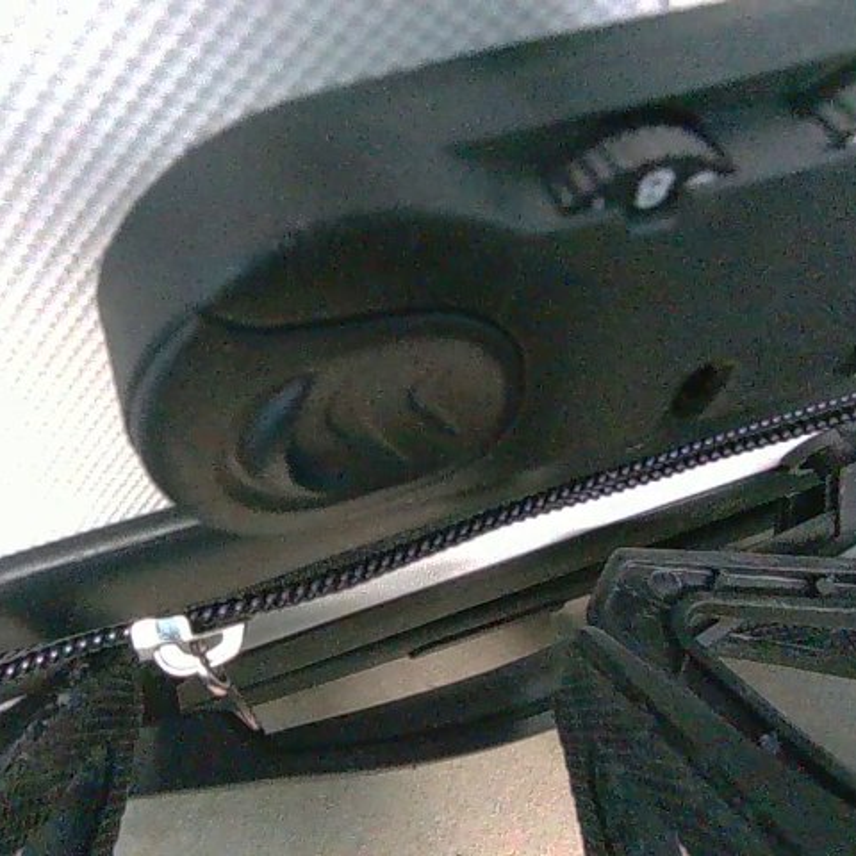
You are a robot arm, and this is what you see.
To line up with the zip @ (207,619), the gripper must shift left.
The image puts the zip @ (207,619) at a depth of 9 cm.
